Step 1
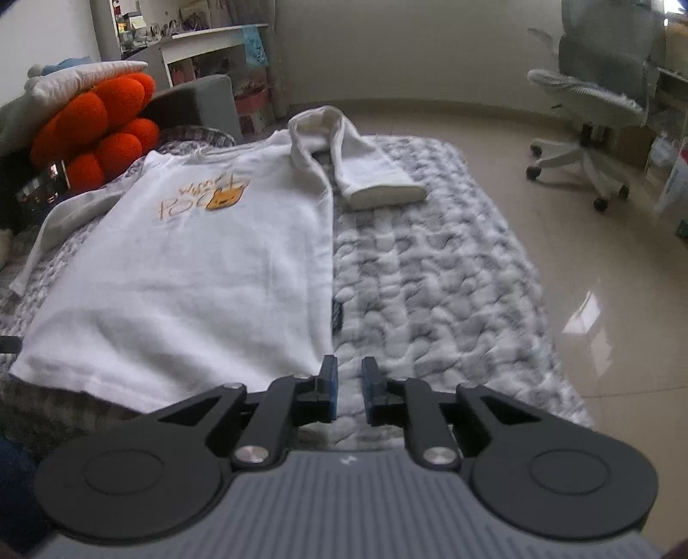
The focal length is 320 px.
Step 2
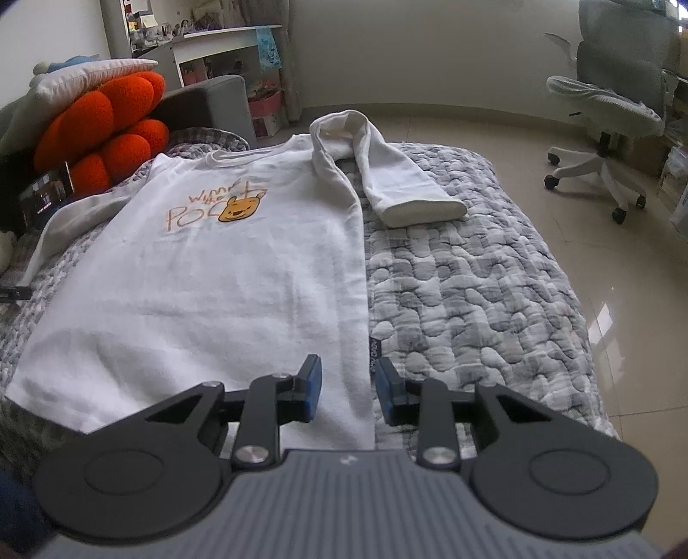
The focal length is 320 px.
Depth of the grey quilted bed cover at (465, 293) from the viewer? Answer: 216 millimeters
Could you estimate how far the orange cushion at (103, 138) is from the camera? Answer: 482 millimeters
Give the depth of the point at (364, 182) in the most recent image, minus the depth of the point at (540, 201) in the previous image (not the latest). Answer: -719 millimeters
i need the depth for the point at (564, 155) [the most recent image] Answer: 1185 millimeters
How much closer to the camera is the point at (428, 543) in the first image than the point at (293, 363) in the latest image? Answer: 150 millimeters
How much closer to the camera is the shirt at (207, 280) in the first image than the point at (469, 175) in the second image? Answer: 92 millimeters
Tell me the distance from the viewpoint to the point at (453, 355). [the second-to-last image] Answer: 188 millimeters
